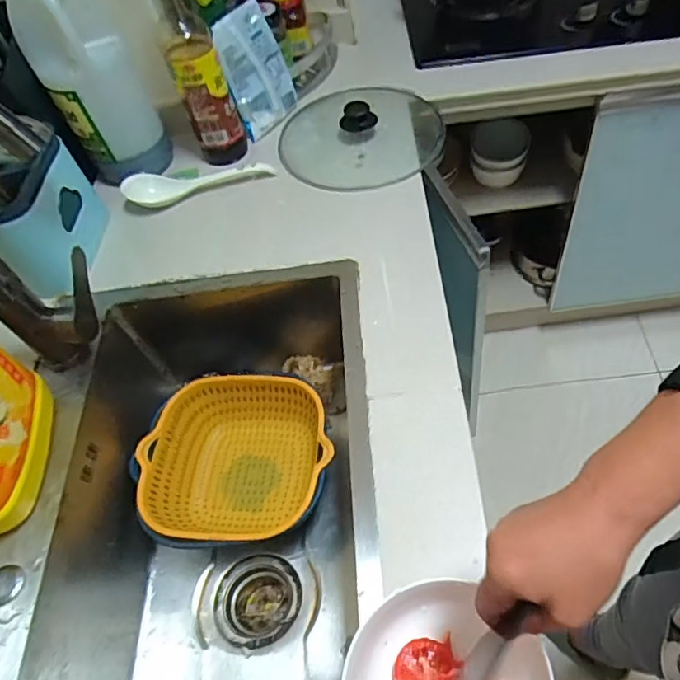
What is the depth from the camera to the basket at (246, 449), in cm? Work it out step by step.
Opposite edges: (133, 456), (334, 456)
Actual size across the view ≈ 27.1 cm
Size in the image = 334 − 133 = 201 px
Focal length ≈ 540 px
Distance from the camera = focal length × actual size / size in the image = 540 × 27.1 / 201 = 72.8 cm
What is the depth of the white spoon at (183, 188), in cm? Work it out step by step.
Opposite edges: (119, 188), (275, 175)
Actual size across the view ≈ 23.1 cm
Size in the image = √((275 − 119)² + (188 − 175)²) = 157 px
Distance from the camera = focal length × actual size / size in the image = 540 × 23.1 / 157 = 79.5 cm
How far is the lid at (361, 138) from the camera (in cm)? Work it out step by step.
Opposite edges: (278, 148), (445, 130)
Actual size across the view ≈ 26.5 cm
Size in the image = √((445 − 278)² + (148 − 130)²) = 168 px
Distance from the camera = focal length × actual size / size in the image = 540 × 26.5 / 168 = 85.2 cm
